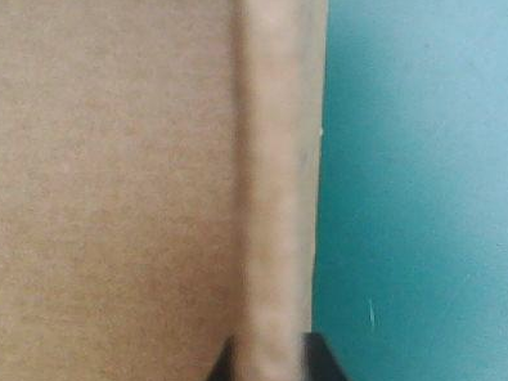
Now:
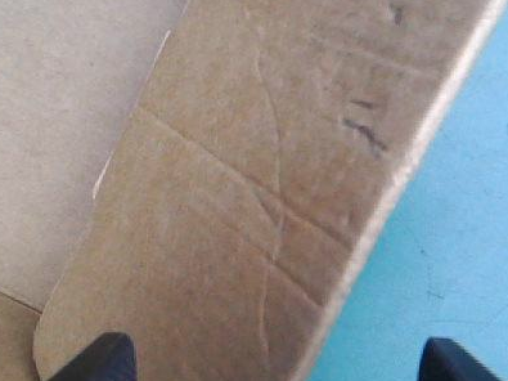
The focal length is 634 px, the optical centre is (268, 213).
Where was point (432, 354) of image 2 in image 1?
on the gripper
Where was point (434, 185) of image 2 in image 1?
out of view
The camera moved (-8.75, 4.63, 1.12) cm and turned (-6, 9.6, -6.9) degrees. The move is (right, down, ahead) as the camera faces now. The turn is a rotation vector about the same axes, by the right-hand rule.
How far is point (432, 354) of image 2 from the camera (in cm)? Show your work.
Same point in image 1: it moves with the camera, so can't triangulate
Depth ≈ 11.0 cm
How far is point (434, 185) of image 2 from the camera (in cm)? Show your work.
Same point in image 1: out of view, so can't triangulate
Depth ≈ 22.5 cm
